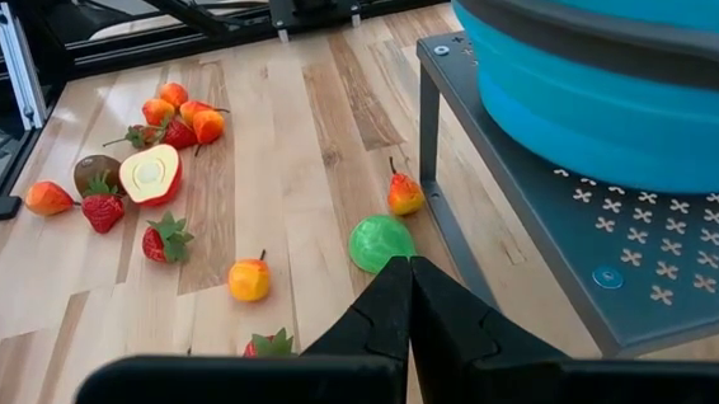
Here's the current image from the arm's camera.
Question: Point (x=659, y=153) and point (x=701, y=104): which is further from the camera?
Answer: Point (x=659, y=153).

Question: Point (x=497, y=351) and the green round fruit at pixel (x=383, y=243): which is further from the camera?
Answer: The green round fruit at pixel (x=383, y=243).

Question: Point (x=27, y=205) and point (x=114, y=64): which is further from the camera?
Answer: Point (x=114, y=64).

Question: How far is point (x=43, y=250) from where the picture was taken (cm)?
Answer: 37.2 cm.

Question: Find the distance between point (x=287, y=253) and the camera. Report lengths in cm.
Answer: 33.9 cm.

